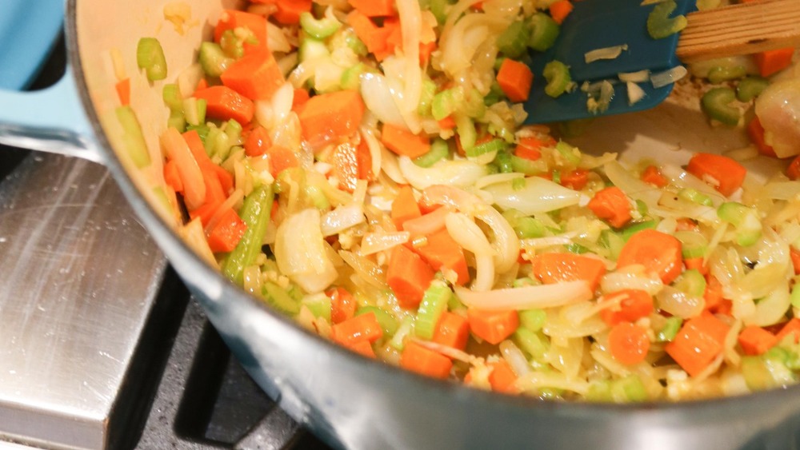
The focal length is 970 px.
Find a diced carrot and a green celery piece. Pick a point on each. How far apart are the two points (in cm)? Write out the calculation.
Diced carrot: at (567, 268), depth ≈ 31.3 cm
Green celery piece: at (252, 234), depth ≈ 30.9 cm
Gap across the image ≈ 10.2 cm
Depth gap = 31.3 - 30.9 = 0.4 cm
Total distance = √(gap across the image² + depth gap²) = √(10.2² + 0.4²) = 10.2 cm
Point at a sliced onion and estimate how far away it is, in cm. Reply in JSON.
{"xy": [526, 296], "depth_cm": 30.6}
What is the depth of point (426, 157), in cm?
36.1
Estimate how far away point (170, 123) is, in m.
0.320
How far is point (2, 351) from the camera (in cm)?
31.7
